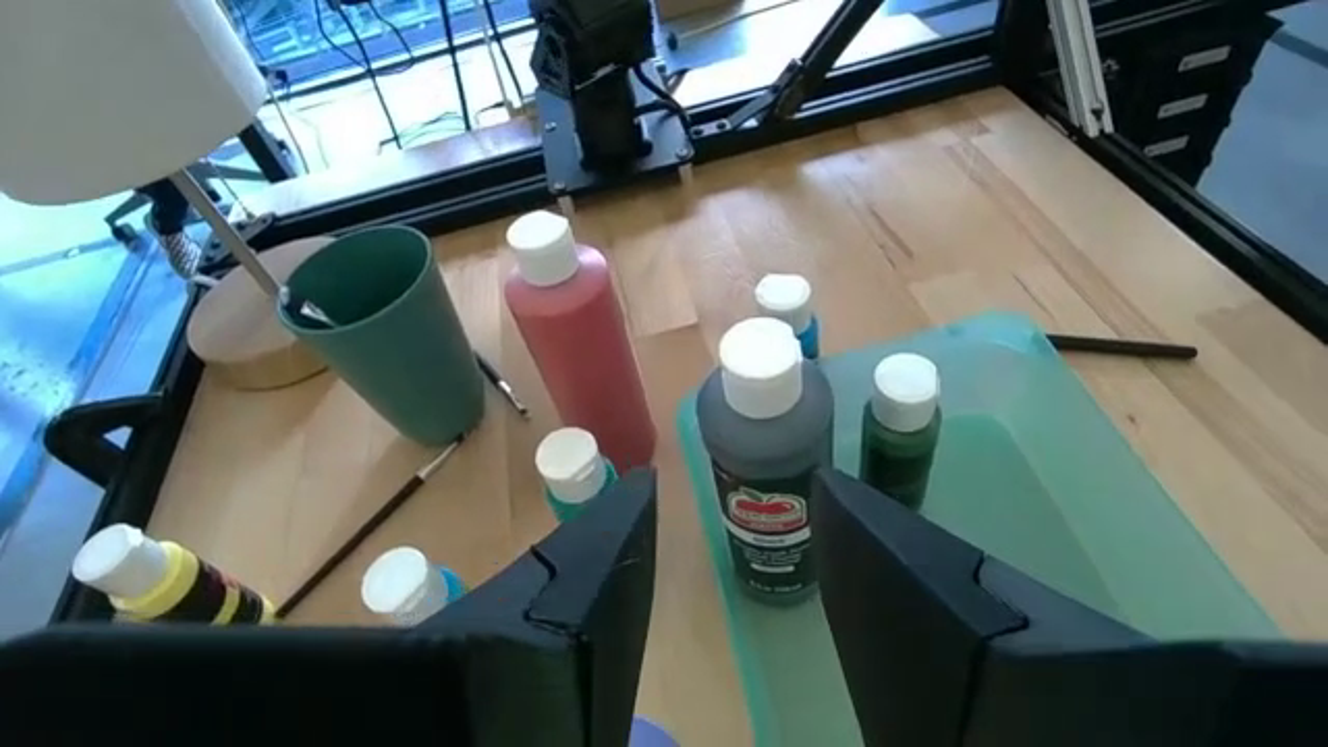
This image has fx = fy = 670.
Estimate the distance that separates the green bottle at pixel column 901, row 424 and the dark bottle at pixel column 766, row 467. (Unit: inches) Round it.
3
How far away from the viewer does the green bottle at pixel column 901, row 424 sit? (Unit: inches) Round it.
11
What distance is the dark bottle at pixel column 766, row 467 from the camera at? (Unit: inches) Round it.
9
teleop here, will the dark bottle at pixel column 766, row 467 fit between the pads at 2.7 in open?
Yep
